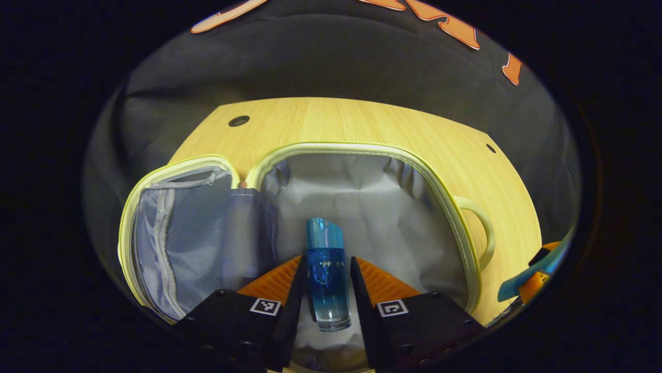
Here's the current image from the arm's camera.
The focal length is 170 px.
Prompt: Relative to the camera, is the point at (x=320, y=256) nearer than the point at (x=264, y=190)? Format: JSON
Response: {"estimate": true}

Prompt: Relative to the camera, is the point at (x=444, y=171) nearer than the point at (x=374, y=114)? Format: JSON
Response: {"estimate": true}

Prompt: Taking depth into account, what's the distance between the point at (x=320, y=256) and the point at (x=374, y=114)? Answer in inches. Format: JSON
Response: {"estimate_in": 17.6}

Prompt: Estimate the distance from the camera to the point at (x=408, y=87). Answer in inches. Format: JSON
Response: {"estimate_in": 15.2}

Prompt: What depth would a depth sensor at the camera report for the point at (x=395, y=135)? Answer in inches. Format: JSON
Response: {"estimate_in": 14.6}

